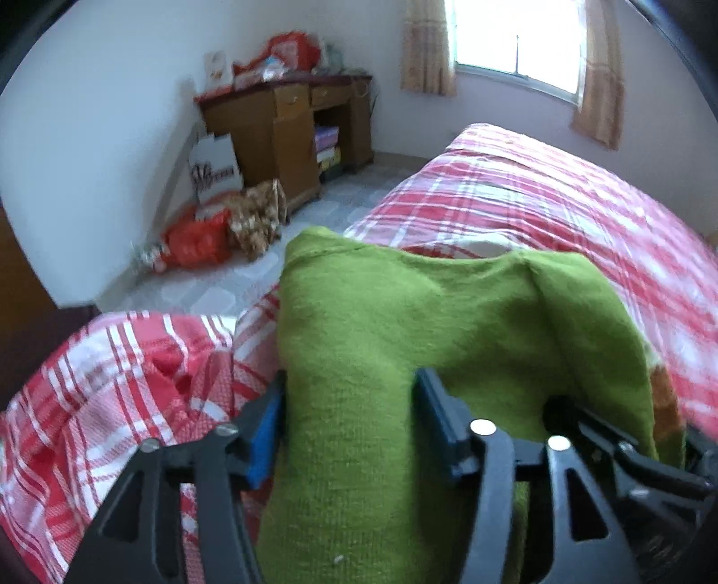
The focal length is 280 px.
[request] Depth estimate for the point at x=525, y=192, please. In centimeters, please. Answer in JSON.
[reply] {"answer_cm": 31.7}
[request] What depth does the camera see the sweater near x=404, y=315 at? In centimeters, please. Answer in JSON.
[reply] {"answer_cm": 13.3}
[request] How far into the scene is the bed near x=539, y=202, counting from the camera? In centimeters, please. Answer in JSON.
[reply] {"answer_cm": 29.3}
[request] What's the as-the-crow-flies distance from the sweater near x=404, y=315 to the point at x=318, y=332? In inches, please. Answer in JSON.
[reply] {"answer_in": 1.8}
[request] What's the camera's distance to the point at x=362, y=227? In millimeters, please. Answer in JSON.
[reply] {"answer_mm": 272}
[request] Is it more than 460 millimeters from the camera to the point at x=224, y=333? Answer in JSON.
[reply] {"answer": false}
